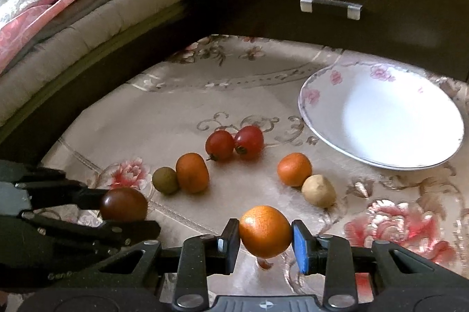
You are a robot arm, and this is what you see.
<question>For the small orange mandarin @ <264, 232> to end up at the white floral-rimmed plate @ <381, 123>, does it shift right or left?</question>
<answer>right</answer>
<question>Check this for me: is the small orange mandarin @ <264, 232> wider than 5.1cm? Write 1 for yes and 0 for no.</question>
<answer>0</answer>
<question>Camera-relative depth: does the white floral-rimmed plate @ <381, 123> move closer or farther to get to the small orange mandarin @ <264, 232>?</question>
<answer>closer</answer>
